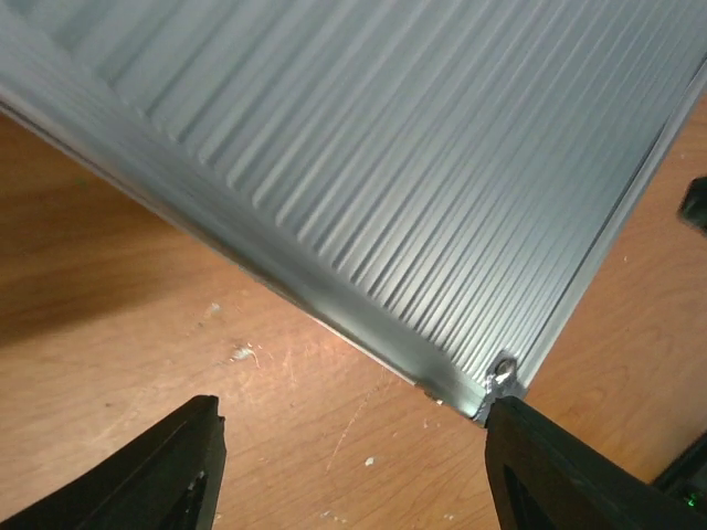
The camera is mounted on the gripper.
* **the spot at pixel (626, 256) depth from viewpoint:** 25.6 cm
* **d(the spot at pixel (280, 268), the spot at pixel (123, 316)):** 6.2 cm
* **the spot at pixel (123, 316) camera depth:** 11.8 cm
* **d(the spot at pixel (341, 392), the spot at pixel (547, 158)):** 10.7 cm
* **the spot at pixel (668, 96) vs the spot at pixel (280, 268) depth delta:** 4.3 cm
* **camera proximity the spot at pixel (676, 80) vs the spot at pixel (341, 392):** The spot at pixel (676, 80)
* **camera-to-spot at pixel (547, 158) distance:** 10.7 cm
